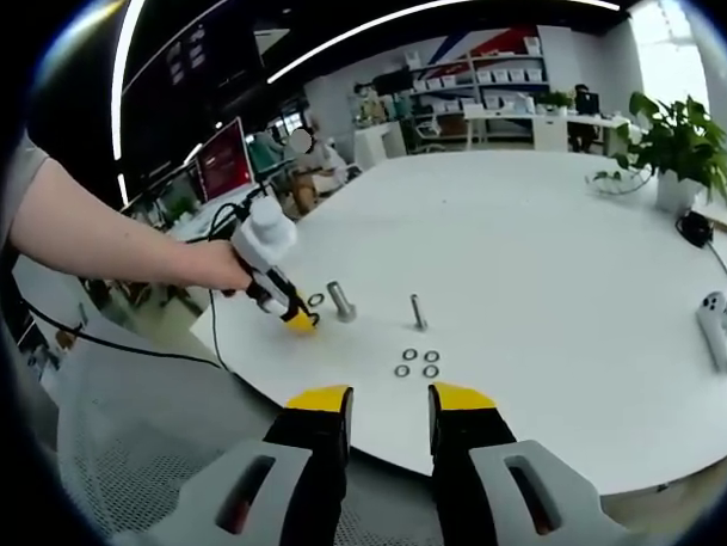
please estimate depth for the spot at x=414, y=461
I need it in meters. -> 0.198 meters
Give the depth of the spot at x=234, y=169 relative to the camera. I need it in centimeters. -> 74.4 centimeters
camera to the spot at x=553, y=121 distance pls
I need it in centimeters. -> 173.9 centimeters
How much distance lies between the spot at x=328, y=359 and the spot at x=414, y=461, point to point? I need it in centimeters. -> 19.2 centimeters
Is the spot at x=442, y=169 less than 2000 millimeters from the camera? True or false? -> true
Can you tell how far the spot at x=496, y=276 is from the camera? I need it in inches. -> 14.4 inches
